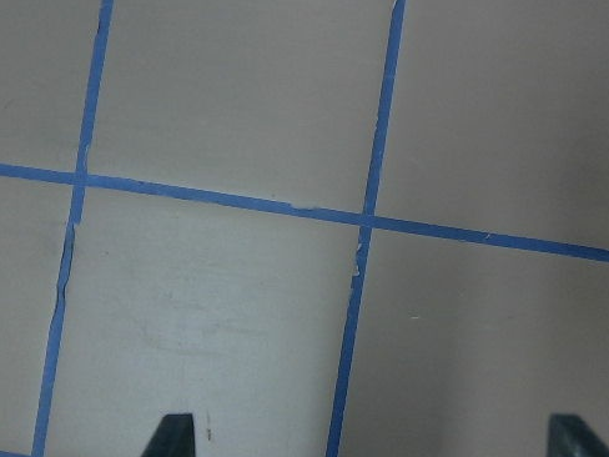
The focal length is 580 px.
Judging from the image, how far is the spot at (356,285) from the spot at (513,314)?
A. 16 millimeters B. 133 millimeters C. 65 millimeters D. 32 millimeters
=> B. 133 millimeters
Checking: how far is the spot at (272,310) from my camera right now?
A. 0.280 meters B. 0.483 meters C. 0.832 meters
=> B. 0.483 meters
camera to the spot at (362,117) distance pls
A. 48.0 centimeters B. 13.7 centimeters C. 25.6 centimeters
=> A. 48.0 centimeters
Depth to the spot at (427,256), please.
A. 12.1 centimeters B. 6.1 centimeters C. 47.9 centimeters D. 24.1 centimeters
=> C. 47.9 centimeters
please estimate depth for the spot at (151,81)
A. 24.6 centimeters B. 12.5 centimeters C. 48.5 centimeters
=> C. 48.5 centimeters
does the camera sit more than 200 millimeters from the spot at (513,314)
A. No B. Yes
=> B. Yes
